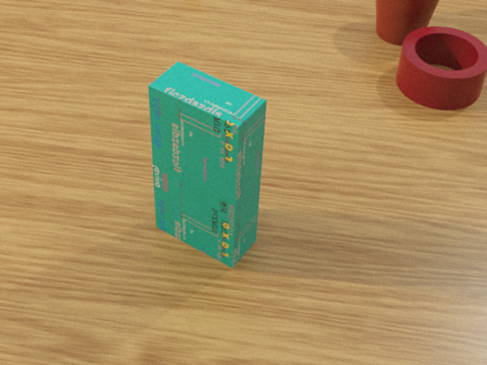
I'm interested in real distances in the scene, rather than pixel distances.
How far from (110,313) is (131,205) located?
136 millimetres

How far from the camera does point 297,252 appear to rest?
0.795 meters

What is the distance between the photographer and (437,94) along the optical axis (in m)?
0.946

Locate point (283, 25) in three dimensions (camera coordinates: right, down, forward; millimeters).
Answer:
(53, -209, 1073)

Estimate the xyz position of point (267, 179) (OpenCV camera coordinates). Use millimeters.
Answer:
(26, -4, 867)

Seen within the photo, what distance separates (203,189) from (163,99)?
0.308 feet

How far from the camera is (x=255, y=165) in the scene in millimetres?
715

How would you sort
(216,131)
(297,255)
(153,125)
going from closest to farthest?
(216,131) < (153,125) < (297,255)

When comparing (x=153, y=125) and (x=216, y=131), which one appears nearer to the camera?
(x=216, y=131)

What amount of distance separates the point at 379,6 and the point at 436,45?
8.9cm

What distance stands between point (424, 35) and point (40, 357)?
23.28 inches

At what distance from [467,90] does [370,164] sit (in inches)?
6.31

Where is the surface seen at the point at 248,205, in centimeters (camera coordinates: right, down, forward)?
(0.5, 2.1, 74.3)

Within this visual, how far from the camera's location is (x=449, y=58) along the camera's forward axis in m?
1.013

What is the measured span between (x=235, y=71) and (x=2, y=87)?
28.0 cm

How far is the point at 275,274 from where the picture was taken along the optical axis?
0.774 meters

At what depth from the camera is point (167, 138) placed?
71.2 centimetres

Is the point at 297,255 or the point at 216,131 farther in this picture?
the point at 297,255

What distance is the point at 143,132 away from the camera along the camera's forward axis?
0.911 m

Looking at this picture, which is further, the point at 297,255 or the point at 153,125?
the point at 297,255

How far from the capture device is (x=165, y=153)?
0.728 m

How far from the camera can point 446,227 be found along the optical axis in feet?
2.712

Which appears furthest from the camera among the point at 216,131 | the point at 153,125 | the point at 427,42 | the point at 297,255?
the point at 427,42
